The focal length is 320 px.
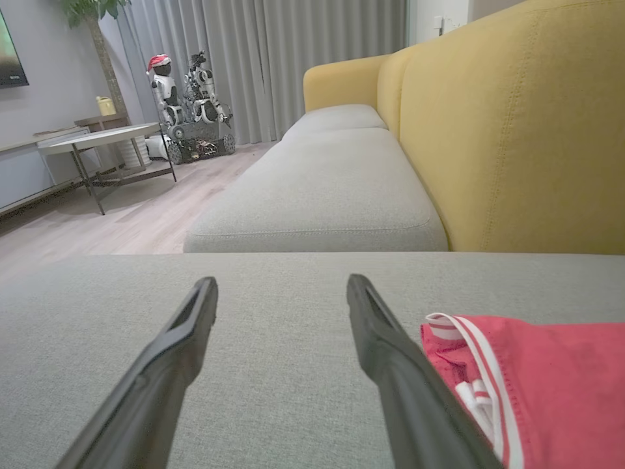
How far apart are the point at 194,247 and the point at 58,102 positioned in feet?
9.791

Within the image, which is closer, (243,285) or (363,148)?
(243,285)

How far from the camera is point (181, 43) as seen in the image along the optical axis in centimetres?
348.3

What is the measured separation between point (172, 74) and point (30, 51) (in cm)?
140.9

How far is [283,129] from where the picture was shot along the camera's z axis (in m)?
3.769

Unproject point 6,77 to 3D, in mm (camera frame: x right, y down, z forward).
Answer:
(-2211, -1153, 2114)

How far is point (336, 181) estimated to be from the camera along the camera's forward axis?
0.801 metres

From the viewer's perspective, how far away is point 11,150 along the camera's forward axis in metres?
1.891

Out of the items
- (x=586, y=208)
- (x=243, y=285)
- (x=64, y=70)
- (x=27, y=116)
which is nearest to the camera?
(x=243, y=285)

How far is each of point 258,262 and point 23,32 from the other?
3.297 metres

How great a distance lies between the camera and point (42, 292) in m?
0.435

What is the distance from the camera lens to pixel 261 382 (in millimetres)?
253

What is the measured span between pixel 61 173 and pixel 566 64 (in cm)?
288.4

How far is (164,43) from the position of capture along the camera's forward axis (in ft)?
11.473

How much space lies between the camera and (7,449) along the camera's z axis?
0.694 ft

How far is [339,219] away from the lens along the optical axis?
64.7 cm

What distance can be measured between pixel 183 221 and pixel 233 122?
236.9 cm

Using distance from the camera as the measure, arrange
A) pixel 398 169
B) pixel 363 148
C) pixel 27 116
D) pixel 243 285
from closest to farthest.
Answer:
pixel 243 285 → pixel 398 169 → pixel 363 148 → pixel 27 116

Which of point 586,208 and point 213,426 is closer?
point 213,426

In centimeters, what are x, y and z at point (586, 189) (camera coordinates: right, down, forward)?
(38.9, -6.3, 49.2)

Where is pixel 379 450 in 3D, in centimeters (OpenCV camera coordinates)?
(4.4, 14.0, 20.2)

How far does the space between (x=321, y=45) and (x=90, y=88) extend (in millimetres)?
2325

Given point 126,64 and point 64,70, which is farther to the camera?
point 126,64
